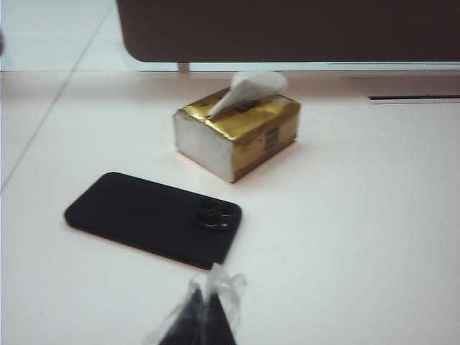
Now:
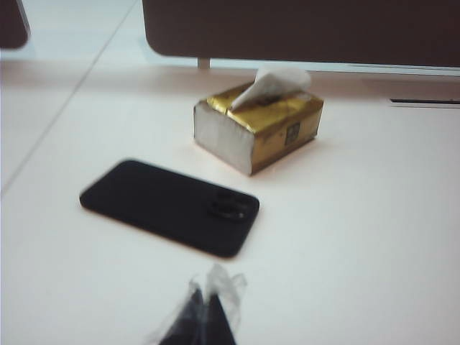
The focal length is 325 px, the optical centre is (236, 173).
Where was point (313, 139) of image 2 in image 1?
[293, 142]
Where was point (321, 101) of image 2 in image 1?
[298, 105]
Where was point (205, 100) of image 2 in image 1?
[183, 108]
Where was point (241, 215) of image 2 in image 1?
[224, 224]
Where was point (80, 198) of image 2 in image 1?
[65, 215]
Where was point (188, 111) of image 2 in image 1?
[169, 119]
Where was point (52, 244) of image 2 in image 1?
[38, 265]
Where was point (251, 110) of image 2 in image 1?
[230, 117]
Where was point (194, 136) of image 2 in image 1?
[176, 145]
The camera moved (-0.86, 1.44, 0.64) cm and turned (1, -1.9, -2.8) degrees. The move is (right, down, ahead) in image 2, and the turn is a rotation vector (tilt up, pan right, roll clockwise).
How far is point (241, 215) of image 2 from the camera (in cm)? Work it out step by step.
Match in image 1: (224, 224)
Lens distortion: small
Corrected for the turn = (224, 224) rotated by (-1, 1.9, 2.8) degrees = (232, 229)
Disparity in y = 229 - 215 = 14 px
Pixels from centre = 229 - 173 = 56 px
Depth = (focal length · move down - pixels from centre · move ahead) / disparity = (325 · 1.44 - 56 · 0.64) / 14 = (468 - 35.84) / 14 = 432.16 / 14 = 30.9 cm
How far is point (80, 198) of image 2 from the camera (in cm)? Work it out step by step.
Match in image 1: (65, 215)
Lens distortion: small
Corrected for the turn = (65, 215) rotated by (-1, 1.9, 2.8) degrees = (76, 212)
Disparity in y = 212 - 198 = 14 px
Pixels from centre = 212 - 173 = 39 px
Depth = (focal length · move down - pixels from centre · move ahead) / disparity = (325 · 1.44 - 39 · 0.64) / 14 = (468 - 24.96) / 14 = 443.04 / 14 = 31.6 cm
